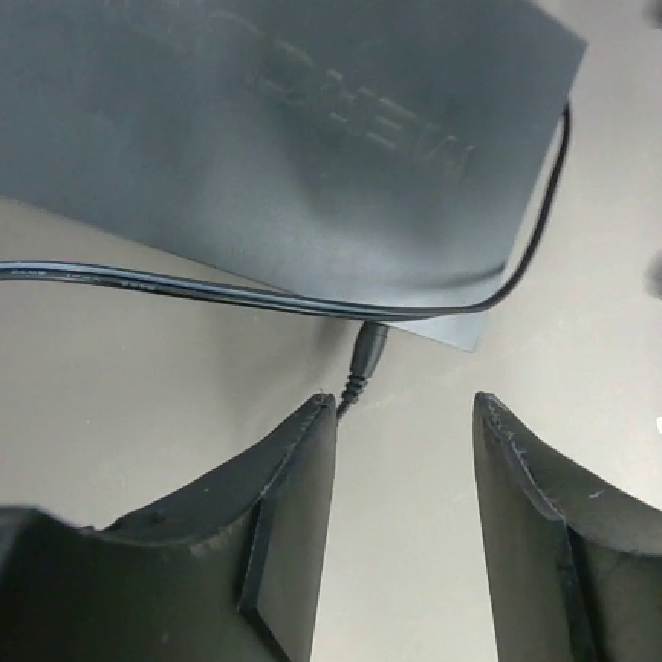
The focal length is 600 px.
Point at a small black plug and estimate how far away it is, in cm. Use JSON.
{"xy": [369, 355], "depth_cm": 19.0}
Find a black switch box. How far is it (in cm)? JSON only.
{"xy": [239, 118], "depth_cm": 16.2}
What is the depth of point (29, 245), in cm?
14.6
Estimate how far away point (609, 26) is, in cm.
21.0
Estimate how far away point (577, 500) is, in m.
0.082
